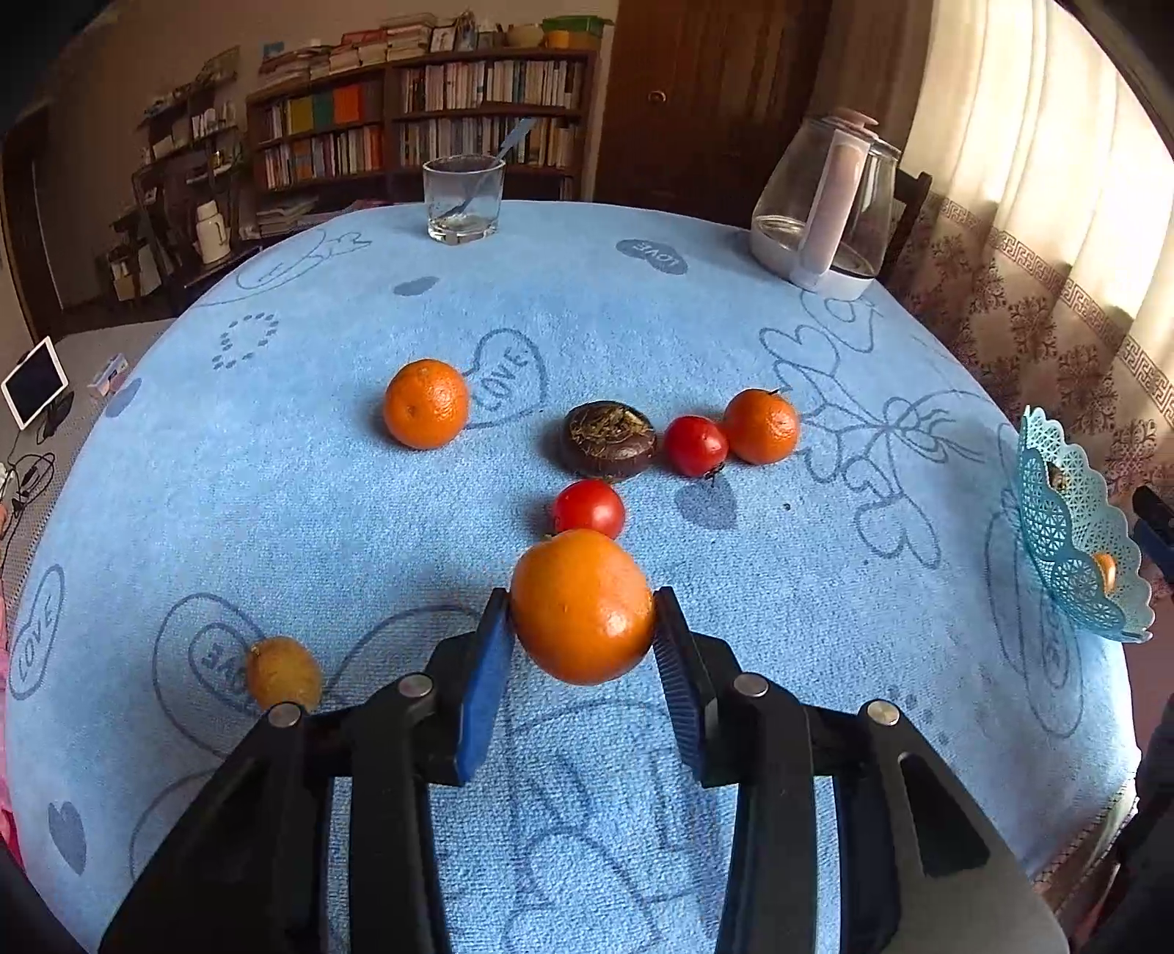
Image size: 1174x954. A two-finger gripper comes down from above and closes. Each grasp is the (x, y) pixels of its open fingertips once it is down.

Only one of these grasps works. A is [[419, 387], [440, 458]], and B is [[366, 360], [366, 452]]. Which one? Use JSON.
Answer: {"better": "A", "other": "misses"}

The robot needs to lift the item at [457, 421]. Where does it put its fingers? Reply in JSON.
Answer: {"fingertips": [[338, 444], [517, 396]]}

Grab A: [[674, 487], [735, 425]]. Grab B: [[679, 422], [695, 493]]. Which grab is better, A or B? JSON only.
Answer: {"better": "B", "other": "blocked"}

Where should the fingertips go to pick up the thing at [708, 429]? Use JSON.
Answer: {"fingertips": [[666, 410], [708, 511]]}

